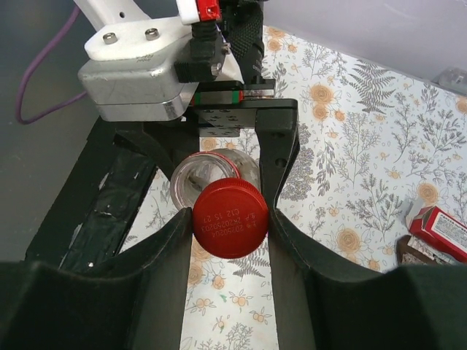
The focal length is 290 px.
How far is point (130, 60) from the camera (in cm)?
11.4
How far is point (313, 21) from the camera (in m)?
0.608
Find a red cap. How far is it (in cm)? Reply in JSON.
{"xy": [229, 209], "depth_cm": 13.9}
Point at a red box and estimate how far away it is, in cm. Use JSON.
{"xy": [432, 225], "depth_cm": 45.0}
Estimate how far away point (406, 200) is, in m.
0.502
